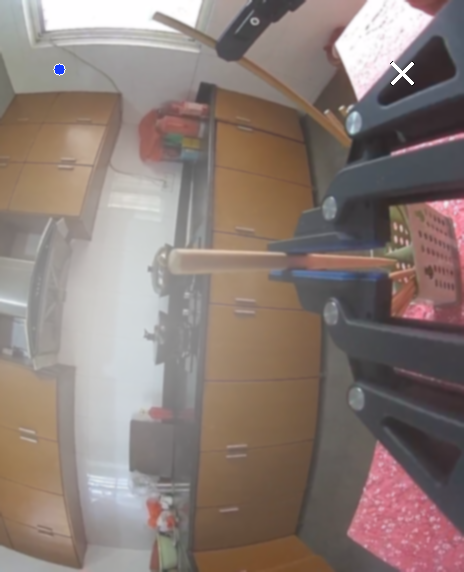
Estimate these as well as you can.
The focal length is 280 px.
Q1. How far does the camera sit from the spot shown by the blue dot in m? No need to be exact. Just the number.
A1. 1.3

